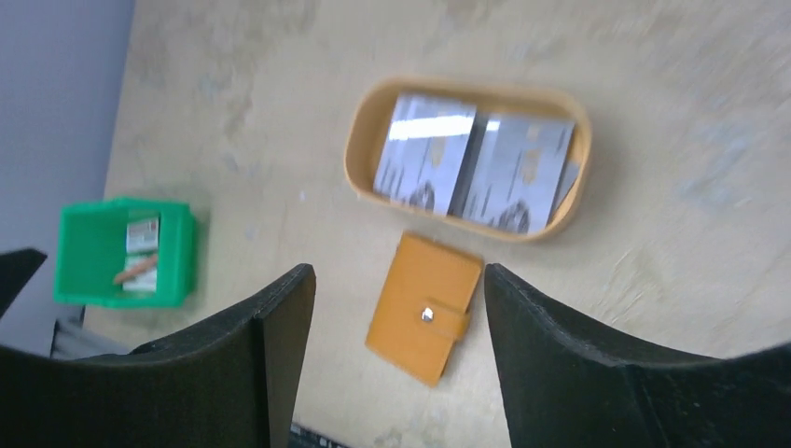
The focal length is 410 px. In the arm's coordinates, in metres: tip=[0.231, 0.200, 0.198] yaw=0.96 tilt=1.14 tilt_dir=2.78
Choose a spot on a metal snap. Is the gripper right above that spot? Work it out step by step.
Metal snap: pixel (426, 315)
Where the gripper would land: (514, 288)
Error right in the picture ≈ -0.063 m
Error up in the picture ≈ -0.021 m
Picture right, in the arm's axes = (cos(yaw), sin(yaw)) = (cos(0.96), sin(0.96)) = (0.574, 0.819)
Picture up, in the arm's axes = (-sin(yaw), cos(yaw)) = (-0.819, 0.574)
Move = error right * picture right + error up * picture up = -0.063 * (0.574, 0.819) + (-0.021) * (-0.819, 0.574) = (-0.019, -0.064) m
Target = tip + move = (0.231, 0.200) + (-0.019, -0.064) = (0.212, 0.136) m
Length of the move = sqrt((-0.019)^2 + (-0.064)^2) = 0.067 m
Lined up (within 0.02 m)? 0.067 >= 0.02, so no
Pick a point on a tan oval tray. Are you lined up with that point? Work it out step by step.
Tan oval tray: pixel (358, 149)
Where the gripper would land: (514, 288)
Error right in the picture ≈ -0.119 m
Error up in the picture ≈ 0.119 m
Picture right, in the arm's axes = (cos(yaw), sin(yaw)) = (cos(0.96), sin(0.96)) = (0.574, 0.819)
Picture up, in the arm's axes = (-sin(yaw), cos(yaw)) = (-0.819, 0.574)
Move = error right * picture right + error up * picture up = -0.119 * (0.574, 0.819) + 0.119 * (-0.819, 0.574) = (-0.166, -0.029) m
Target = tip + move = (0.231, 0.200) + (-0.166, -0.029) = (0.065, 0.171) m
Length of the move = sqrt((-0.166)^2 + (-0.029)^2) = 0.169 m
Lined up (within 0.02 m)? 0.169 >= 0.02, so no
